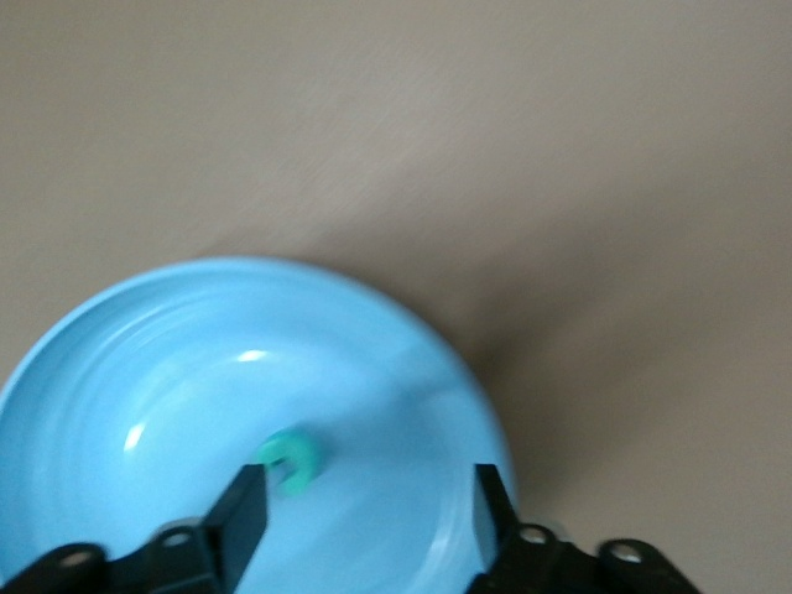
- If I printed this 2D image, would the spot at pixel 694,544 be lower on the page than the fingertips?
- Yes.
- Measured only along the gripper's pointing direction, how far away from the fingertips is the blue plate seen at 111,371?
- The along-axis distance from the fingertips to the blue plate seen at 111,371 works out to 2.3 centimetres.
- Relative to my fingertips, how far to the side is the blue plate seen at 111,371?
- The lateral move that lines the hand up with the blue plate seen at 111,371 is 10.1 centimetres to the left.
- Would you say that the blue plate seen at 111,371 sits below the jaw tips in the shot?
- No.
